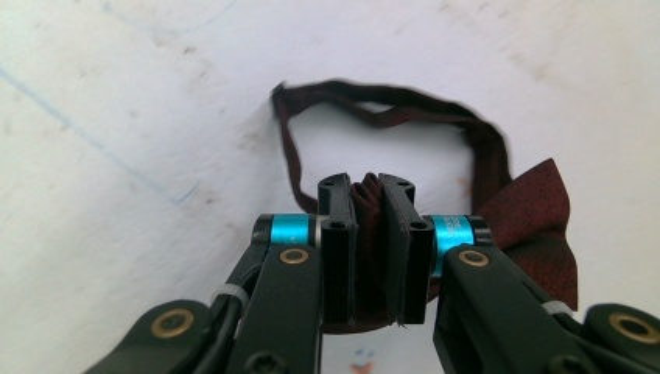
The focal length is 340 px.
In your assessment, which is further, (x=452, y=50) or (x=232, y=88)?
(x=452, y=50)

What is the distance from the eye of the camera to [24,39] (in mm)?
153

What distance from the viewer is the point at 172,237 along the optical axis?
142 mm

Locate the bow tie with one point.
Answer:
(537,226)

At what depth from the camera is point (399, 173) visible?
0.168 meters

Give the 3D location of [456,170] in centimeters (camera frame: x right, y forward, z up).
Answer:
(6.5, 17.4, 0.8)

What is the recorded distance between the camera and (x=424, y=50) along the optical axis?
190 millimetres

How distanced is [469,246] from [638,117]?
8.36 inches

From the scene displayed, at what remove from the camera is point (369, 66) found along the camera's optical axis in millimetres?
181

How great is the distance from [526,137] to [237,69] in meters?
0.160

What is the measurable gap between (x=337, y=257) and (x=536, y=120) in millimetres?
171

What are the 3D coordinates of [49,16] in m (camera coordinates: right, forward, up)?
(-0.132, 0.158, 0.080)

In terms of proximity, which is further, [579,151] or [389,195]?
[579,151]

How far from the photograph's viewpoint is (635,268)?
178 mm

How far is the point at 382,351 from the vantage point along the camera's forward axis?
145mm

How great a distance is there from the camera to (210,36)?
16.9 centimetres

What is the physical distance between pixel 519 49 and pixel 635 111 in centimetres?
8.3
